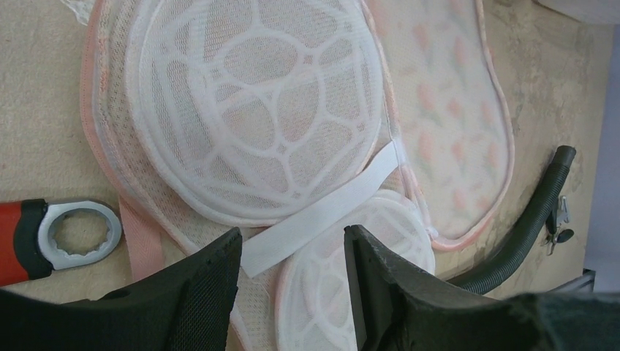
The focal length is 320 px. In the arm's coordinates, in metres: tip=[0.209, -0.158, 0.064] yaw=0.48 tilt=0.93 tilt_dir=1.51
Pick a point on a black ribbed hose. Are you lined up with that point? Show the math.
Black ribbed hose: pixel (483, 278)
Where the gripper would land if it went straight down: (261, 217)
Offset right in the picture ≈ 0.253 m
Offset up in the picture ≈ -0.092 m
Picture right, in the arm's axes = (cos(yaw), sin(yaw)) = (cos(0.48), sin(0.48)) = (0.887, 0.462)
Picture up, in the arm's axes = (-sin(yaw), cos(yaw)) = (-0.462, 0.887)
Move = offset right · picture right + offset up · picture up = 0.253 · (0.887, 0.462) + (-0.092) · (-0.462, 0.887) = (0.267, 0.035) m
Goal = tip + move = (0.209, -0.158) + (0.267, 0.035) = (0.476, -0.123) m
Distance to move = √(0.267² + 0.035²) = 0.269 m
Lined up (within 0.02 m)? 0.269 ≥ 0.02, so no
